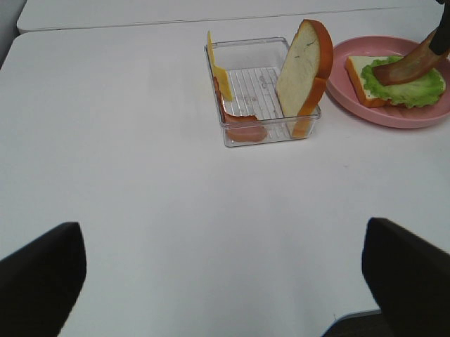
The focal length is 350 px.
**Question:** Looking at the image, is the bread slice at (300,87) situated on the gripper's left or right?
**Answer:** Right

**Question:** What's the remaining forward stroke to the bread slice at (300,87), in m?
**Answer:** ~0.35 m

